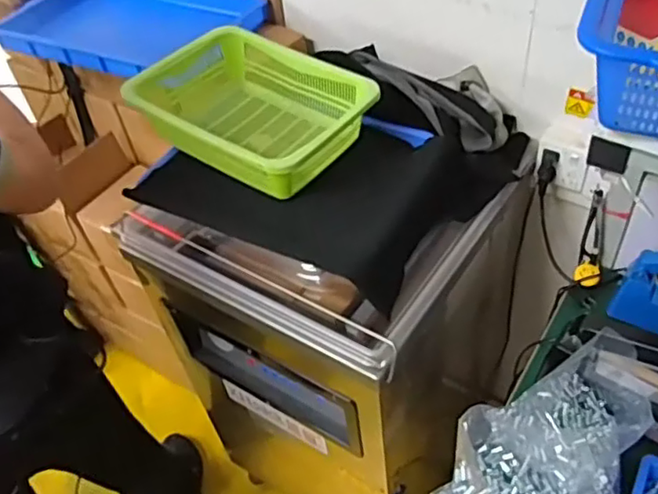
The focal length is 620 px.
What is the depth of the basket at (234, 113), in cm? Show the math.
Edges: (159, 60), (347, 150)
True size ≈ 31.4 cm
Apparent size = √((347 - 159)² + (150 - 60)²) = 208 px
Distance from the camera = focal length · true size / apparent size = 620 · 31.4 / 208 = 93.6 cm
